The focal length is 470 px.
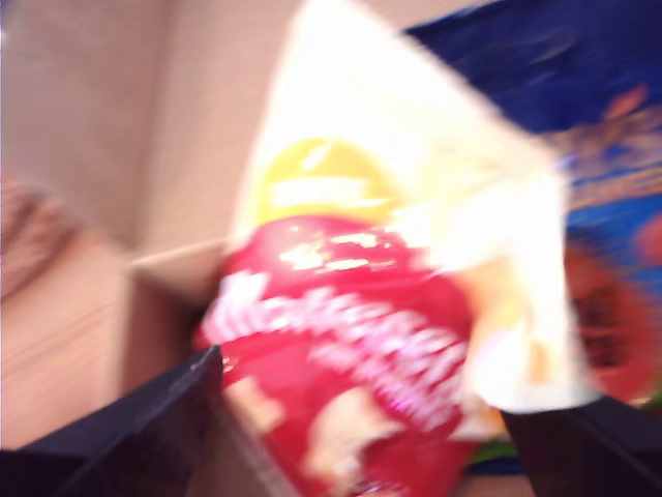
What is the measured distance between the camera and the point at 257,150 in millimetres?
200

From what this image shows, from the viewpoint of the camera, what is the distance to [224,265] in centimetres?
19.1

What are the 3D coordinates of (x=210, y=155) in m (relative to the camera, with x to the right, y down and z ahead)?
(-0.056, -0.043, 0.204)

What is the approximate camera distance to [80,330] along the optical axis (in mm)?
258

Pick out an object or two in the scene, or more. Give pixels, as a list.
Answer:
- cream-and-red bag [357, 343]

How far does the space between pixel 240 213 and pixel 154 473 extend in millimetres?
108

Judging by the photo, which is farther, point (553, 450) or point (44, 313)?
point (44, 313)

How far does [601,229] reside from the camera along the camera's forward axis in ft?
0.463

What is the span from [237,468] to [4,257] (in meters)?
0.177

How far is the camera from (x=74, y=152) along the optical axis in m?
0.184

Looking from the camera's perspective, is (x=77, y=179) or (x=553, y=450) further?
(x=77, y=179)

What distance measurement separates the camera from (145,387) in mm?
104

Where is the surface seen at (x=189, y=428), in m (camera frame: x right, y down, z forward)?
(-0.035, 0.041, 0.111)

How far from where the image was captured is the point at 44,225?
268mm

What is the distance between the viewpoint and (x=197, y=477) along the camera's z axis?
20.3 centimetres

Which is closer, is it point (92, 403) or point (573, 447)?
point (573, 447)
